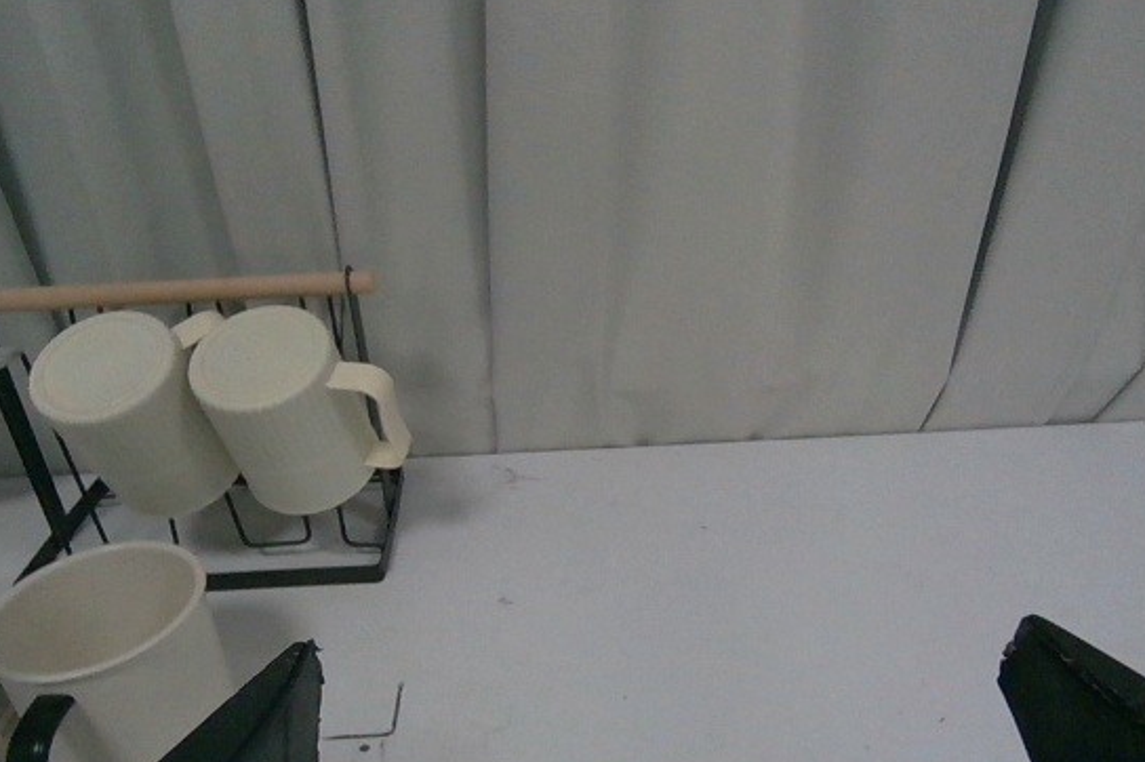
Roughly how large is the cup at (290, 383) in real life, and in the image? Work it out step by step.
True size ~ 11.6 cm
Edges: (247, 310), (354, 491)
Size in pixels = sqrt((354 - 247)**2 + (491 - 310)**2) = 210 px
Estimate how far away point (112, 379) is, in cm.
41.9
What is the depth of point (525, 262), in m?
0.546
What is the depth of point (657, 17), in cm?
47.1
